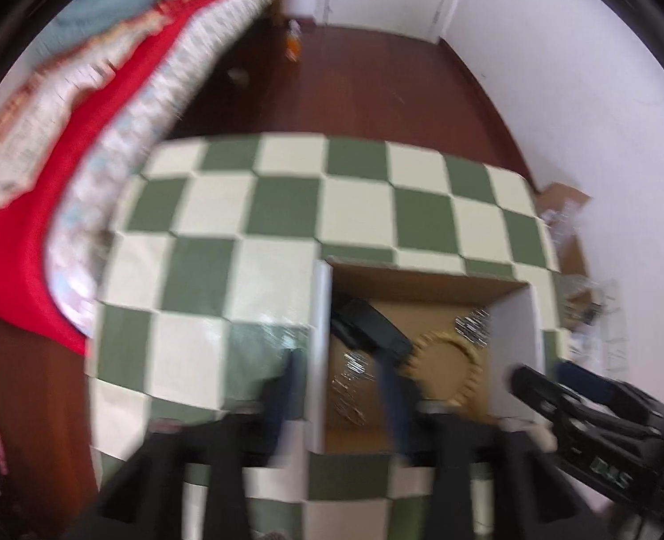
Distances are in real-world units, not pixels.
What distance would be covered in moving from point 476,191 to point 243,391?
0.350 metres

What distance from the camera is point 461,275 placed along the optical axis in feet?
0.604

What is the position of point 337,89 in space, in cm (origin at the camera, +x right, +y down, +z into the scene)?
(2.2, -82.7, 104.6)

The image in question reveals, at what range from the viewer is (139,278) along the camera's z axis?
0.748 ft

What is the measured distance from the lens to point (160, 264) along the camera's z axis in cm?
23.6

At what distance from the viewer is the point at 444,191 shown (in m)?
0.300

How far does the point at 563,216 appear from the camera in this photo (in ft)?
2.019

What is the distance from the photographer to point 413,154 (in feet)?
1.035

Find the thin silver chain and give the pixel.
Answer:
(349, 385)

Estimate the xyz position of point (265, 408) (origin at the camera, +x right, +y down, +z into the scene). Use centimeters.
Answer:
(-2.3, 4.6, 8.0)

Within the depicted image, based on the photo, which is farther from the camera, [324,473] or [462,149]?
[462,149]

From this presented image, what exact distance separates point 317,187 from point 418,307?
0.525ft

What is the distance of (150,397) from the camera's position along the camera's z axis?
0.624 feet

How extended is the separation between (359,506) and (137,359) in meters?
0.248

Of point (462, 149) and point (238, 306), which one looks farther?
point (462, 149)

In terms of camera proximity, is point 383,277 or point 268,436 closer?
point 268,436

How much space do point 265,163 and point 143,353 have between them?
0.240 meters

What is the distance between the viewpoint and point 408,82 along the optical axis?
1.145 metres
